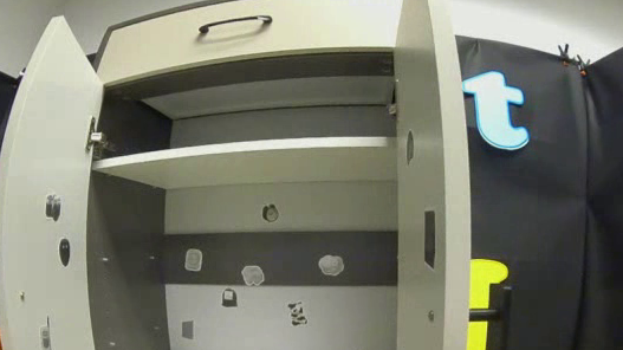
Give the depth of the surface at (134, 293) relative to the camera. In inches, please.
~23.3 inches
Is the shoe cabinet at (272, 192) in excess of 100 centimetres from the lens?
no
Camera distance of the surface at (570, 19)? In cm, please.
~107.6 centimetres
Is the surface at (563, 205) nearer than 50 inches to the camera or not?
yes
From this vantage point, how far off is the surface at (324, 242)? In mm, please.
~707 millimetres
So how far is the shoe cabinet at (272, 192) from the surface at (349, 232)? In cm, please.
~17.4 centimetres
